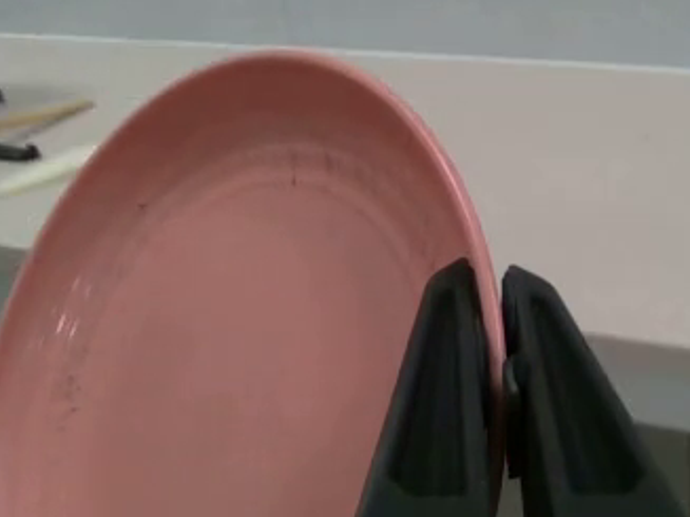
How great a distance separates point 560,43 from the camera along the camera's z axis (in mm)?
812

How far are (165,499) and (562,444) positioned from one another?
0.383ft

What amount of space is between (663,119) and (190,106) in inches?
21.48

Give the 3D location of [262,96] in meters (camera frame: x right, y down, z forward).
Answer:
(-0.018, -0.036, 0.160)

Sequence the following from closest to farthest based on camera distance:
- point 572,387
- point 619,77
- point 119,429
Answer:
point 572,387 → point 119,429 → point 619,77

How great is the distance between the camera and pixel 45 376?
0.634 feet

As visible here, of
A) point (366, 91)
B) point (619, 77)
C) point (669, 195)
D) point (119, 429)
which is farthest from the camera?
point (619, 77)

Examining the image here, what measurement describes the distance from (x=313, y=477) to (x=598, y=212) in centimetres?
34.1

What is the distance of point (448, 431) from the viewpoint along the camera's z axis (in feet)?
0.270

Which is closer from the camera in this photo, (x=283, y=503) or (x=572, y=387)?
(x=572, y=387)

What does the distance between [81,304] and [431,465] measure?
139mm

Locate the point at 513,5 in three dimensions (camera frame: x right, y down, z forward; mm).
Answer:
(200, -299, 817)

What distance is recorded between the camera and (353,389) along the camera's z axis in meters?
0.143

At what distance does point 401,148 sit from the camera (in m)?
0.136

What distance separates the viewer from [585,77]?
29.05 inches

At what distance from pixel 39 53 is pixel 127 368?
0.921 meters

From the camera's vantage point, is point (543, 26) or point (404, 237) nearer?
point (404, 237)

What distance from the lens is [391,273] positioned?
5.57 inches

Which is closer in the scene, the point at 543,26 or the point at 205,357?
the point at 205,357

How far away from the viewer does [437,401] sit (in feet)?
0.285

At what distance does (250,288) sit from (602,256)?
0.856 feet

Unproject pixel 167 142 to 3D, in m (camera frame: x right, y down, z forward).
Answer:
(-0.042, -0.027, 0.176)

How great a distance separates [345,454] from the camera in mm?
140
